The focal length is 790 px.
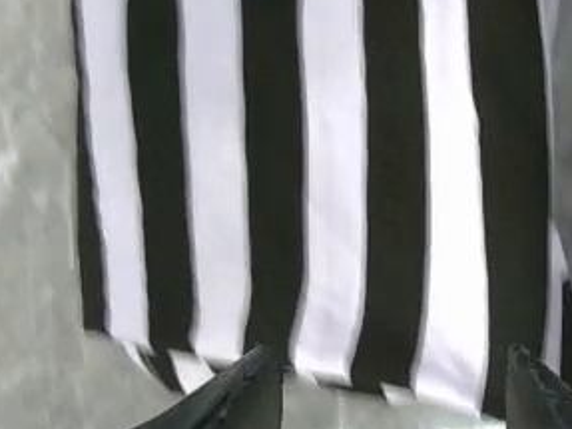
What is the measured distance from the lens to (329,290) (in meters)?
0.241

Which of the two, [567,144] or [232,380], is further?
[567,144]

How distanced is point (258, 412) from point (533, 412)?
4.6 cm

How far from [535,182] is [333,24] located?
0.256 feet

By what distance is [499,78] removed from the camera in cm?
19.9

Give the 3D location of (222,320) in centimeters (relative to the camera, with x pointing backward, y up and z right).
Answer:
(-27.0, -3.6, -2.1)

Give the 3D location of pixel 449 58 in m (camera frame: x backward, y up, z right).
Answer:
(-0.209, 0.042, 0.044)

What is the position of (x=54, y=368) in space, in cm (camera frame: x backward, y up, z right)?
(-39.5, -7.5, -11.0)

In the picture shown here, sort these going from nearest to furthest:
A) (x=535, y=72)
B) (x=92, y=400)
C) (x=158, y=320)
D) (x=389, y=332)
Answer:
(x=535, y=72) → (x=389, y=332) → (x=158, y=320) → (x=92, y=400)

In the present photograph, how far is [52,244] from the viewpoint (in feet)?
1.262

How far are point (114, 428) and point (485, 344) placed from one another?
0.219 m

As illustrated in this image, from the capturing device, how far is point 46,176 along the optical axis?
38.2 cm

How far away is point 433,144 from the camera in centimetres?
21.4

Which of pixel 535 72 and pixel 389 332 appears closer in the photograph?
pixel 535 72

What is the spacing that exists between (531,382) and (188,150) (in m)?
0.179

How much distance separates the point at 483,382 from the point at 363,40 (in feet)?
0.336

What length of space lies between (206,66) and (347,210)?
0.235 ft

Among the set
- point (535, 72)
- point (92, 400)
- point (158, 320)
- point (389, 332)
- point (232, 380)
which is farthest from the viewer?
point (92, 400)

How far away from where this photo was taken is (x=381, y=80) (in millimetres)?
225

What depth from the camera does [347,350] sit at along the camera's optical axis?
235 millimetres

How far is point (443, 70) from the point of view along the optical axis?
210 mm

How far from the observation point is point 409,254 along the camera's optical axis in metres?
0.221

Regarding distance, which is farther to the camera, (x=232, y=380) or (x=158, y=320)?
(x=158, y=320)
